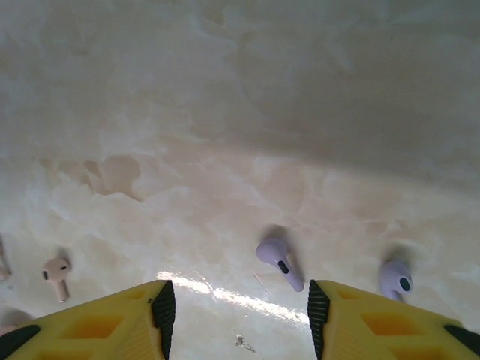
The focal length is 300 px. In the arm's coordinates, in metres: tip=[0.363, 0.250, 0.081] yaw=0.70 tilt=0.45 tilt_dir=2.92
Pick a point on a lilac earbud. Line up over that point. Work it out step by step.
Lilac earbud: pixel (279, 259)
Where the gripper would land: (274, 239)
Offset right in the picture ≈ 0.004 m
Offset up in the picture ≈ -0.008 m
Picture right, in the arm's axes = (cos(yaw), sin(yaw)) = (cos(0.70), sin(0.70)) = (0.765, 0.644)
Picture up, in the arm's axes = (-sin(yaw), cos(yaw)) = (-0.644, 0.765)
Move = offset right × picture right + offset up × picture up = 0.004 × (0.765, 0.644) + (-0.008) × (-0.644, 0.765) = (0.008, -0.004) m
Goal = tip + move = (0.363, 0.250) + (0.008, -0.004) = (0.371, 0.246) m
Length of the move = √(0.008² + (-0.004)²) = 0.009 m
Already lined up (within 0.02 m)? 0.009 < 0.02, so yes
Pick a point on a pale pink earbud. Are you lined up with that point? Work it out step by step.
Pale pink earbud: pixel (57, 271)
Where the gripper would land: (274, 239)
Offset right in the picture ≈ -0.142 m
Offset up in the picture ≈ -0.030 m
Picture right, in the arm's axes = (cos(yaw), sin(yaw)) = (cos(0.70), sin(0.70)) = (0.765, 0.644)
Picture up, in the arm's axes = (-sin(yaw), cos(yaw)) = (-0.644, 0.765)
Move = offset right × picture right + offset up × picture up = -0.142 × (0.765, 0.644) + (-0.030) × (-0.644, 0.765) = (-0.089, -0.114) m
Goal = tip + move = (0.363, 0.250) + (-0.089, -0.114) = (0.274, 0.136) m
Length of the move = √((-0.089)² + (-0.114)²) = 0.145 m
Lined up (within 0.02 m)? 0.145 ≥ 0.02, so no
